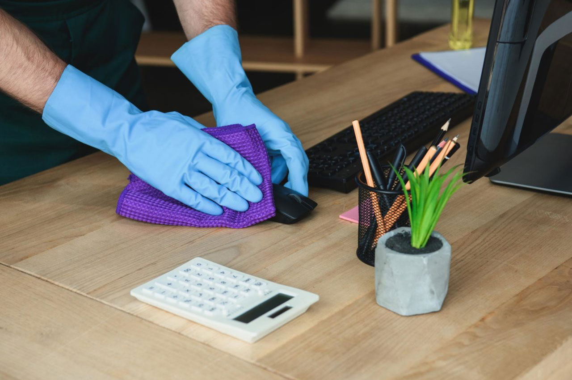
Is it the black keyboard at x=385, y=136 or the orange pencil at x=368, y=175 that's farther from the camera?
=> the black keyboard
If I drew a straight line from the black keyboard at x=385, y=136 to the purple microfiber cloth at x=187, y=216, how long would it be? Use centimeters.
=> 31.8 cm
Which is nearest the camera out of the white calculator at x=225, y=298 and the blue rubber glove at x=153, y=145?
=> the white calculator
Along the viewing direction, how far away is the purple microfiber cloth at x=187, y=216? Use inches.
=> 45.1 in
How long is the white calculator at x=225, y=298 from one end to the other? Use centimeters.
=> 16.9 cm
